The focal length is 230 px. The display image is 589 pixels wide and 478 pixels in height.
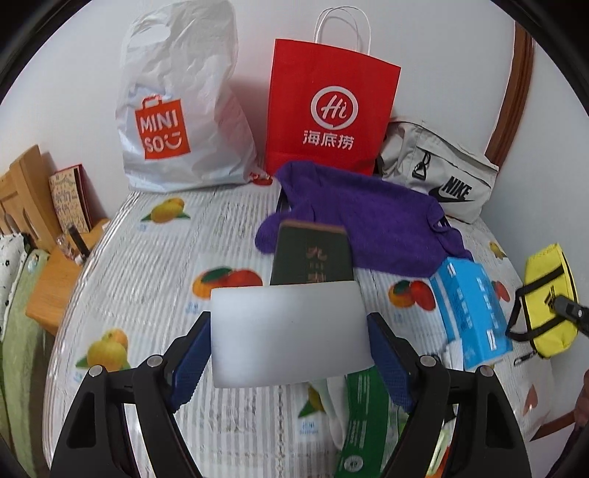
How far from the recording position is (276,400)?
17.9 centimetres

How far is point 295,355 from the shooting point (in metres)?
0.098

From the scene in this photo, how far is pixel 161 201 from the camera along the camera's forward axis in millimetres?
340

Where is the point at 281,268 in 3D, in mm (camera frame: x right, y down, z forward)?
(-9, 12, 206)

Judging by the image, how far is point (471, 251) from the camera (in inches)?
14.72

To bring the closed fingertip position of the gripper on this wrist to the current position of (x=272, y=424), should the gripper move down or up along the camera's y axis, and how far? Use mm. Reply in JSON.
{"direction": "down", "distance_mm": 117}

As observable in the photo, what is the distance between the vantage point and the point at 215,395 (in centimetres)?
17.3

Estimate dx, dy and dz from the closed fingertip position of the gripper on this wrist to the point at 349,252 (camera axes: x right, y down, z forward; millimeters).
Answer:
(62, -38, 102)

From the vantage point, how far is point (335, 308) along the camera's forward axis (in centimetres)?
11.1

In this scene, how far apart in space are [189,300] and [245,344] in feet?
0.553

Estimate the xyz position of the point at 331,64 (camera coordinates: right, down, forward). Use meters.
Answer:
(0.067, -0.314, 0.267)

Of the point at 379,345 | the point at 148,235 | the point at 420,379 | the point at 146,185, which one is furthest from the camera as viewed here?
the point at 146,185

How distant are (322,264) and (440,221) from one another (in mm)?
326

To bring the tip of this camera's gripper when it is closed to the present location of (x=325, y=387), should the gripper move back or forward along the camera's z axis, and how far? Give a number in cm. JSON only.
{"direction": "forward", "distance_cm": 5.4}

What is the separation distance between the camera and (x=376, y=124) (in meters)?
0.354

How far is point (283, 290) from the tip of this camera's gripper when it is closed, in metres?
0.026

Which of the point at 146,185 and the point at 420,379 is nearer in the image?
the point at 420,379

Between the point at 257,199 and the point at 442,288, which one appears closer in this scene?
the point at 442,288

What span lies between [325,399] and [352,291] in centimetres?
13.1

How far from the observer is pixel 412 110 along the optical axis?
0.426 meters

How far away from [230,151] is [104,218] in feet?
1.852

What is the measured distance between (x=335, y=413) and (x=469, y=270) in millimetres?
256

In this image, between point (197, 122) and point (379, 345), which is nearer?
point (379, 345)

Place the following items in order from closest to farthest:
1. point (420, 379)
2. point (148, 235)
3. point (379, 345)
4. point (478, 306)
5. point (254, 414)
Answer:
point (420, 379), point (379, 345), point (254, 414), point (478, 306), point (148, 235)

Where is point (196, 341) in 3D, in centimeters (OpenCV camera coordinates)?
(-4.0, 3.6, 8.5)

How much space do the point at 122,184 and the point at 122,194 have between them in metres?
0.036

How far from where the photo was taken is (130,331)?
195 mm
